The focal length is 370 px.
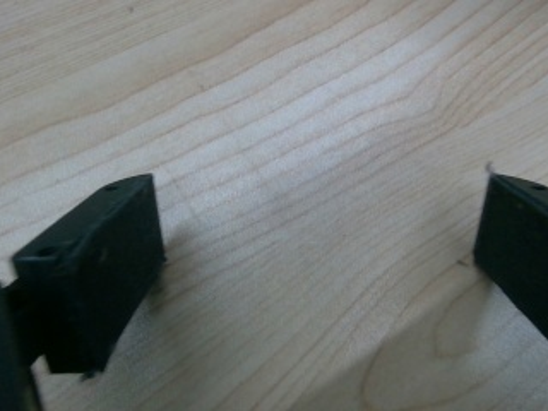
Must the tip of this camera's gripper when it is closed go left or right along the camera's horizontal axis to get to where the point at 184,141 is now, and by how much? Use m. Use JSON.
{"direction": "left", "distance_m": 0.043}

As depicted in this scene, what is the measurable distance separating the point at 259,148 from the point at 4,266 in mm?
75

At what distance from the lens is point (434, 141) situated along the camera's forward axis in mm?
111

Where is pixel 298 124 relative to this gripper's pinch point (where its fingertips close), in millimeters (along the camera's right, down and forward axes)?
(-8, -27, 5)

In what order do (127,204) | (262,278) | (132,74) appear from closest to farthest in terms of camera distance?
(127,204) → (262,278) → (132,74)

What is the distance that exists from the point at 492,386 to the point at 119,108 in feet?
0.424

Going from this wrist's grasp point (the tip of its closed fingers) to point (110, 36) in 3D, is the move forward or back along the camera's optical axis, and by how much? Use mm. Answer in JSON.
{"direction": "forward", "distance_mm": 22}

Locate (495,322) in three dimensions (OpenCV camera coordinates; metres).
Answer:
(0.056, 0.029, 0.090)

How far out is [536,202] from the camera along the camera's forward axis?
7.1 centimetres

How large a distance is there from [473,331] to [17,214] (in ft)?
0.410

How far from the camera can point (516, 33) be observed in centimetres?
12.9

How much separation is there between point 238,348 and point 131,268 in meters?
0.033

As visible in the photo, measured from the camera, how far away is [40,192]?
0.109 meters

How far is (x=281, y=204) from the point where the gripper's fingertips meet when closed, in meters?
0.015

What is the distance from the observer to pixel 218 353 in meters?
0.090

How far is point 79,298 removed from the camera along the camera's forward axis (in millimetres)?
62

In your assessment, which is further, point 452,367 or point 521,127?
point 521,127

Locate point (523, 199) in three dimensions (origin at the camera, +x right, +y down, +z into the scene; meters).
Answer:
(0.051, -0.001, 0.073)

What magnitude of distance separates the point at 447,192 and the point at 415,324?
0.128ft

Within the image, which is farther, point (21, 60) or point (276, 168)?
point (21, 60)

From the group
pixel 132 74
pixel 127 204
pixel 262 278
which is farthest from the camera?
pixel 132 74

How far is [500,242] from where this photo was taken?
0.080 m

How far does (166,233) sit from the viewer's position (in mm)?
103

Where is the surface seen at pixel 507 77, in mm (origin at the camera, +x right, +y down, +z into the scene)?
(79, -43, 121)

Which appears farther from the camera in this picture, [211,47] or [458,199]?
[211,47]

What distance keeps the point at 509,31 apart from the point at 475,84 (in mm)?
31

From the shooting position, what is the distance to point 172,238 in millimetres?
102
